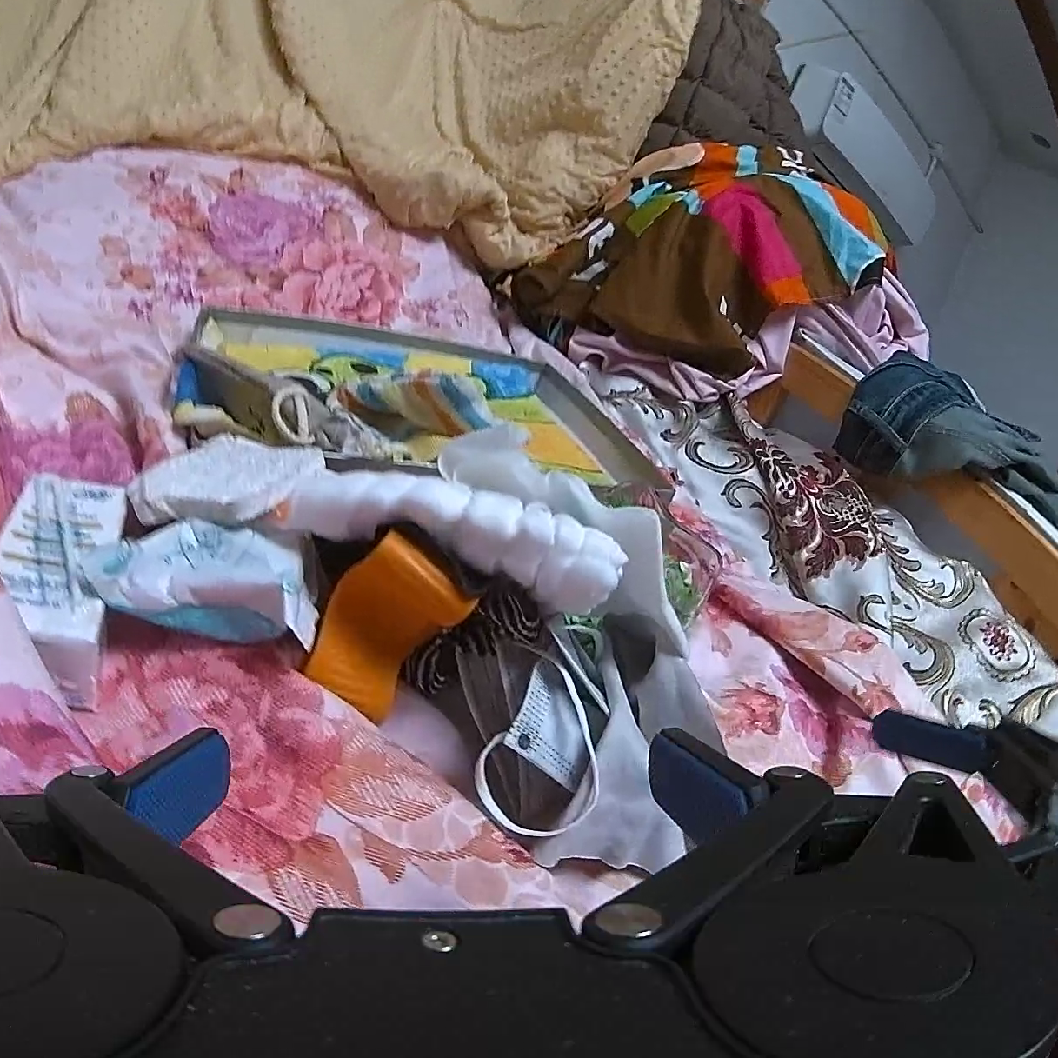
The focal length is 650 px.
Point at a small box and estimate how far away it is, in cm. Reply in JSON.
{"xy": [57, 517], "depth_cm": 24.3}
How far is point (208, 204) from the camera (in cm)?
57.7
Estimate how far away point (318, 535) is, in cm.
23.6
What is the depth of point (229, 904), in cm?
6.0
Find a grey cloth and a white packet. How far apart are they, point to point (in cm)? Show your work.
Grey cloth: at (912, 419), depth ≈ 50.1 cm
White packet: at (231, 584), depth ≈ 22.5 cm
Difference across the image ≈ 56.0 cm
Depth difference = 50.1 - 22.5 = 27.6 cm
Straight-line distance = √(difference across the image² + depth difference²) = √(56.0² + 27.6²) = 62.4 cm
